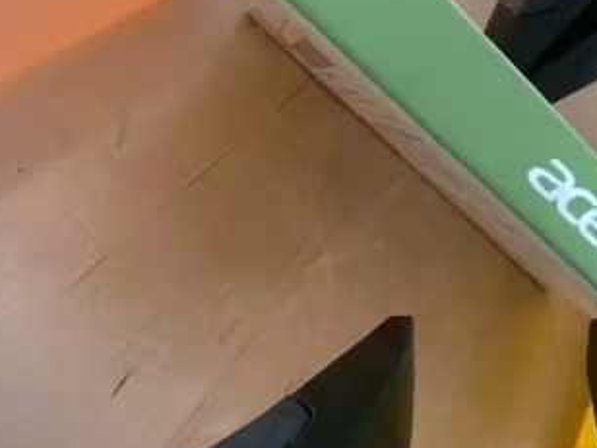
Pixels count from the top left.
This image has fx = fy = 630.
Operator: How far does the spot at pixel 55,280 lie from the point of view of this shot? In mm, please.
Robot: It's about 111 millimetres away.
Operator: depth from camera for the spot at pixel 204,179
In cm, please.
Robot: It's about 13.4 centimetres away.
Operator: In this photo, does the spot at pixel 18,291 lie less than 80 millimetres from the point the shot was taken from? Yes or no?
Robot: no
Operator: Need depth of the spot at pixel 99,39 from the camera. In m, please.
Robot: Depth: 0.134 metres.
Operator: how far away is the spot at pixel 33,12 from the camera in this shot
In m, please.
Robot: About 0.128 metres from the camera.
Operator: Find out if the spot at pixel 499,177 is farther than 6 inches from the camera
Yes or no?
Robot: no
